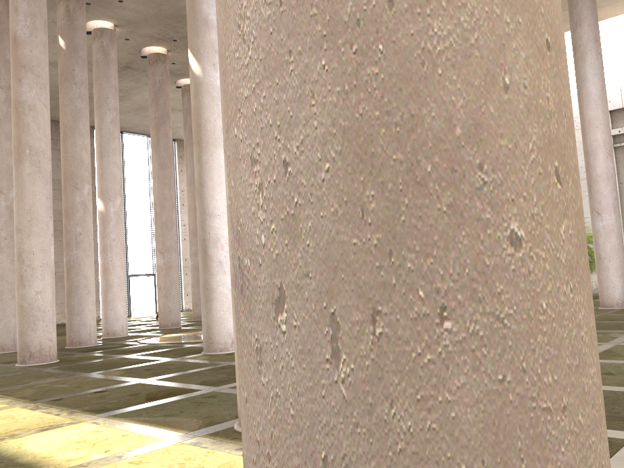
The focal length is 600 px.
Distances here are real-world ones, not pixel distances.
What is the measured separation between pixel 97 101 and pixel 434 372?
20872 millimetres

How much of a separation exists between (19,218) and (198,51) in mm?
5434

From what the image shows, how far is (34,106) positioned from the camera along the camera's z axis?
1365cm

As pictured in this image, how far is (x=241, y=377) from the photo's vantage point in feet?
4.19

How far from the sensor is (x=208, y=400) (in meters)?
7.75

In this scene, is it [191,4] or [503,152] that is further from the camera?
[191,4]

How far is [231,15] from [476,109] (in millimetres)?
561

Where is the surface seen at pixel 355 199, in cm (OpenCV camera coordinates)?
(8, -6, 104)

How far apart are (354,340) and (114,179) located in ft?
65.7

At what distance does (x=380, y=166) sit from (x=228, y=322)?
12273mm

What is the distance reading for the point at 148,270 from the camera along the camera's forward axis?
34.7 meters

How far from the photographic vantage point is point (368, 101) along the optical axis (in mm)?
1047

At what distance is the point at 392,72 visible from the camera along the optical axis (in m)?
1.04

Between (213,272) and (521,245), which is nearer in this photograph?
(521,245)

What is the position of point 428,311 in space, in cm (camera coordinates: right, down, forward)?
(20, 13, 101)

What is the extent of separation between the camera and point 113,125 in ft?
65.7

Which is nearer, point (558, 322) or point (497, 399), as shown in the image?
point (497, 399)

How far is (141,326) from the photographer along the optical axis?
24.4 m

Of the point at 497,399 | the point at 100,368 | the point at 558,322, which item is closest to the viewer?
the point at 497,399

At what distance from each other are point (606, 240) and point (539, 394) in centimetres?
1800

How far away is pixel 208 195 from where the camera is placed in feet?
43.1

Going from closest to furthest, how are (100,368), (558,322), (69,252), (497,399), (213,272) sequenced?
(497,399)
(558,322)
(100,368)
(213,272)
(69,252)

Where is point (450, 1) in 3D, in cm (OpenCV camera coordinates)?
(25, -41, 105)
